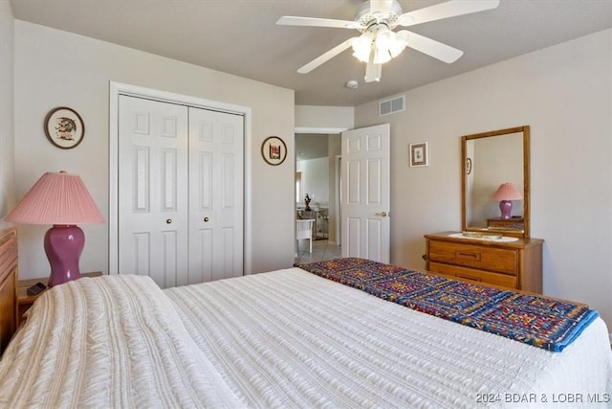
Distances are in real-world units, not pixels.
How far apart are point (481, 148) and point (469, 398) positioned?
277 cm

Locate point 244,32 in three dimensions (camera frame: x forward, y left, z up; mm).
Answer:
(2262, 457, 1274)

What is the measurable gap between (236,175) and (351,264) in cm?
169

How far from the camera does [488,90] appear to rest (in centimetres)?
287

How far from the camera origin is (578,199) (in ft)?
7.78

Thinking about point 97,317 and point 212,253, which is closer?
point 97,317

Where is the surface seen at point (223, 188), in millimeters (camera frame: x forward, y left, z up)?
(3098, 839, 165)

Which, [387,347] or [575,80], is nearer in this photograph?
[387,347]

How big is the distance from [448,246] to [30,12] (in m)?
3.61

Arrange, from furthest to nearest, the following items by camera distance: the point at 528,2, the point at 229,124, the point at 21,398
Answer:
the point at 229,124, the point at 528,2, the point at 21,398

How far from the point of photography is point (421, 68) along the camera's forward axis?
289cm

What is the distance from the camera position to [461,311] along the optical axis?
4.00 feet

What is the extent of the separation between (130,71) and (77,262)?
1618 mm

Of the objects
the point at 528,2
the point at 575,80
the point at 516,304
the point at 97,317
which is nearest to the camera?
the point at 97,317

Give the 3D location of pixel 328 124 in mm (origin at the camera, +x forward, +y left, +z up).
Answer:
(4141, -305, 1076)

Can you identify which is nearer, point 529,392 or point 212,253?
point 529,392

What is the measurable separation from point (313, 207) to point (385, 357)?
25.8ft

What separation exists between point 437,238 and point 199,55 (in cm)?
268

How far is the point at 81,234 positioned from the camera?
1.92 meters

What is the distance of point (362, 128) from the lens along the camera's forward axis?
12.7ft

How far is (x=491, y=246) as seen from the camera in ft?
8.04

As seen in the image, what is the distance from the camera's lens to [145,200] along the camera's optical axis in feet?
8.71

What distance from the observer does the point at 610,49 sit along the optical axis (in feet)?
7.32
